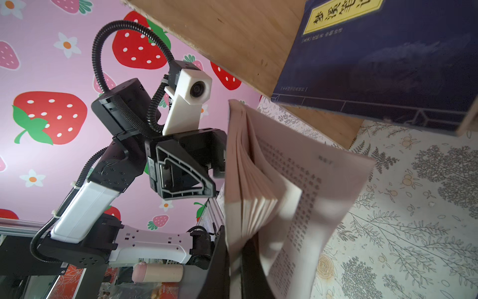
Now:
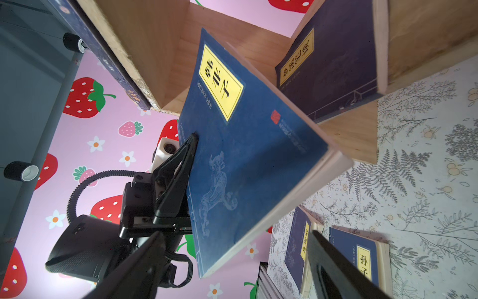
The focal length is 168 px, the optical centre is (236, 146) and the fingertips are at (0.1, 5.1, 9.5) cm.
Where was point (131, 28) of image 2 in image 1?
out of view
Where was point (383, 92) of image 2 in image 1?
[458, 133]
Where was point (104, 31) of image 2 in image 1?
out of view
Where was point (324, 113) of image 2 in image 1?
[357, 111]
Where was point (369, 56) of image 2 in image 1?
[470, 75]
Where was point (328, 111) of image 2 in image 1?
[364, 113]
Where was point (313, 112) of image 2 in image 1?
[342, 100]
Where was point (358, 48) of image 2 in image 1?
[458, 49]
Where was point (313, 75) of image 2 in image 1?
[361, 48]
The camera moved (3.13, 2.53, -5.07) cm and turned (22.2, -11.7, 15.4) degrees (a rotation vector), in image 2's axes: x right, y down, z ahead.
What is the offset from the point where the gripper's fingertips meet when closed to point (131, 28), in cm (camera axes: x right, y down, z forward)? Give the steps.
Match in image 1: out of view, so can't triangulate
Depth by eye ~ 14.7 cm
Right of the camera ~ -9.2 cm
Down from the camera ~ -9.7 cm
Offset = (right, down, depth) - fingertips = (-9.2, -9.7, 14.7) - (0.1, 5.1, 9.5) = (-9.3, -14.8, 5.2) cm
Would the fingertips close on that exact spot? no
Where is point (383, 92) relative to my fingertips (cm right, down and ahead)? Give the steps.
Match in image 1: (458, 133)
Lens distortion: small
Without the rotation = (458, 133) rotated by (-22.2, 11.7, -15.4) degrees = (569, 120)
Shift in x = 569 - 383 = 186 px
Pixels from centre = 569 - 236 = 333 px
Depth = (focal length * move right - pixels from centre * move ahead) / shift = (168 * 3.13 - 333 * (-5.07)) / 186 = (525.84 - (-1688.31)) / 186 = 2214.15 / 186 = 11.9 cm
Right of the camera ~ 10.5 cm
Down from the camera ~ -3.6 cm
Offset = (right, down, depth) - fingertips = (10.5, -3.6, 11.9) - (0.1, 5.1, 9.5) = (10.4, -8.7, 2.4) cm
Would the fingertips close on that exact spot? no
